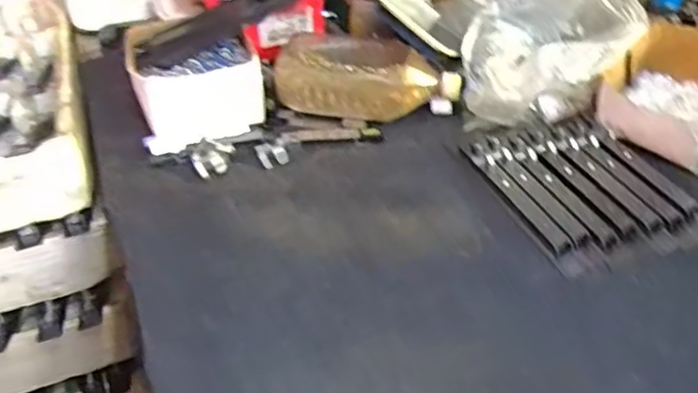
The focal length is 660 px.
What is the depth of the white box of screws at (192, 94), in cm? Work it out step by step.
Opposite edges: (131, 85), (264, 85)
Physical size ≈ 14.8 cm
Size in pixels = 264 - 131 = 133 px
Distance = focal length * physical size / size in pixels = 660 * 14.8 / 133 = 73.4 cm
